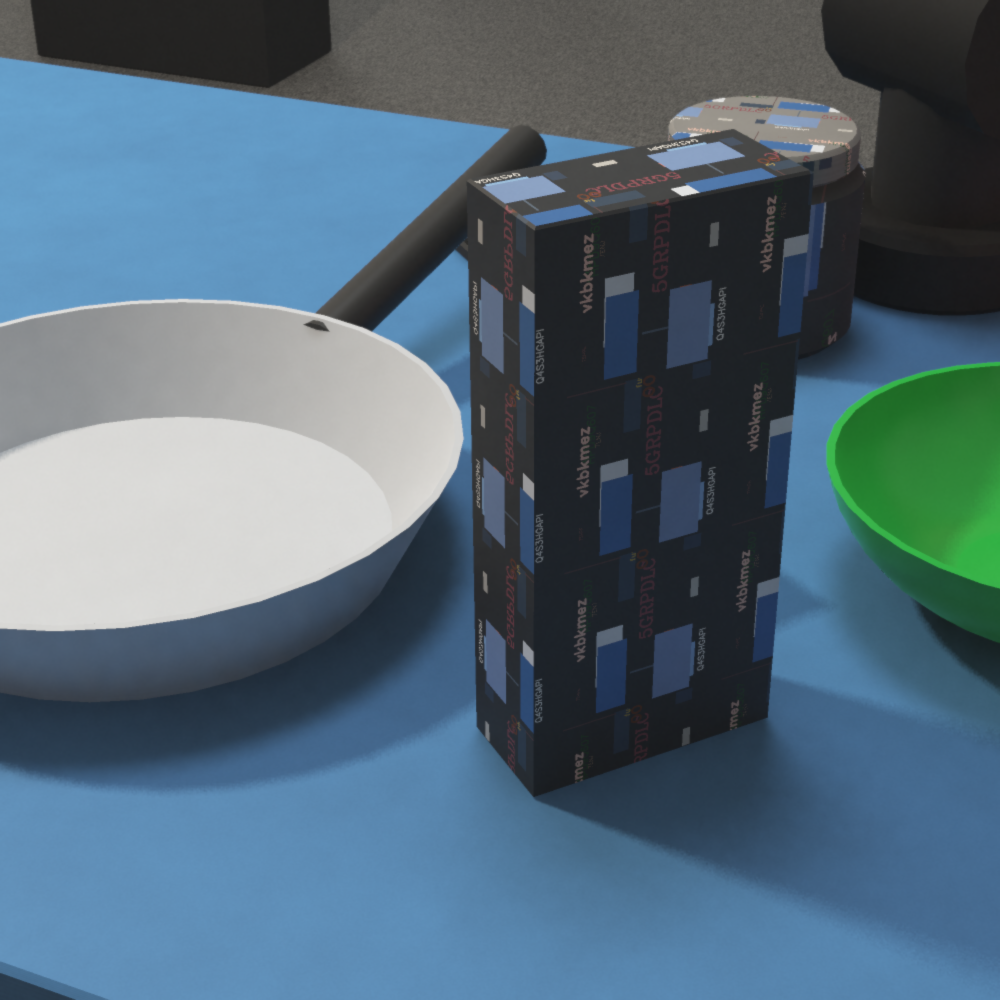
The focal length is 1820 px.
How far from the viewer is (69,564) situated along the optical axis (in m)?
0.659

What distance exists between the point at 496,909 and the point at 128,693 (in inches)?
6.02

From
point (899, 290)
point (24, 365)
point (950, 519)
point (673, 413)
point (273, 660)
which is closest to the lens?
point (673, 413)

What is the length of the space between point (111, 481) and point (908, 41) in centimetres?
39.2

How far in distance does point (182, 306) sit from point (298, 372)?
0.190 ft

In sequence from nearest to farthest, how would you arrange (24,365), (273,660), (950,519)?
(273,660), (950,519), (24,365)

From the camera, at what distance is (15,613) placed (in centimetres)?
63.2

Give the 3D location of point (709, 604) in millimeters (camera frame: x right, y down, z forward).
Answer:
(63, 31, 548)

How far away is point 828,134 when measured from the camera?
77.6cm

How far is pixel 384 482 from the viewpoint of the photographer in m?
0.702

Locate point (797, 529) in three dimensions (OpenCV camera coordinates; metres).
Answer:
(0.111, 0.011, 0.683)

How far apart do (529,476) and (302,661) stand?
0.497ft

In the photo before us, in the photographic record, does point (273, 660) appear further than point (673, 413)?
Yes

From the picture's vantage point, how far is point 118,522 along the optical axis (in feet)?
2.243

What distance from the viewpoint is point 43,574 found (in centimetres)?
65.3

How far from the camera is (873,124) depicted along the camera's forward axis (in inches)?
121.41

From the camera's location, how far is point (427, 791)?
55.5 centimetres

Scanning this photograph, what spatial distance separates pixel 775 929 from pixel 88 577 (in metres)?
0.283

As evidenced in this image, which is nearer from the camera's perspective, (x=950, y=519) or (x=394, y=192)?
(x=950, y=519)

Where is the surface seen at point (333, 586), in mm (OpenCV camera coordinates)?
(-54, 28, 588)

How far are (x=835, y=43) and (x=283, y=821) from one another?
1.582 feet

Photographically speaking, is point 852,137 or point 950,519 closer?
point 950,519

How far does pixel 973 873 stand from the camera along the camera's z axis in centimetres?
52.2
